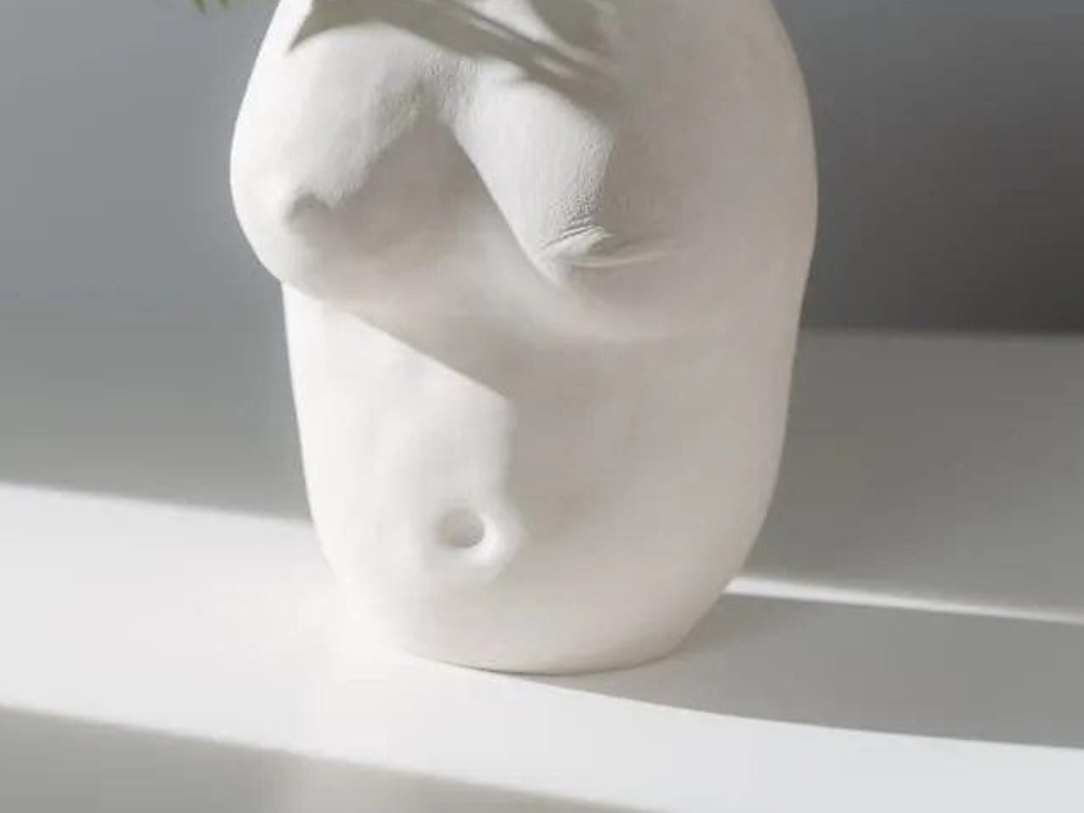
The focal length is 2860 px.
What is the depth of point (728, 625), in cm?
79.9
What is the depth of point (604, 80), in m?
0.694
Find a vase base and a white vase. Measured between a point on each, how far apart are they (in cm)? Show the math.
Vase base: at (523, 656), depth ≈ 75.2 cm
White vase: at (531, 291), depth ≈ 70.8 cm
Offset across the image ≈ 9.6 cm
Depth offset = 75.2 - 70.8 = 4.4 cm
Straight-line distance = sqrt(offset across the image^2 + depth offset^2) = sqrt(9.6^2 + 4.4^2) = 10.6 cm
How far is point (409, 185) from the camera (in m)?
0.707
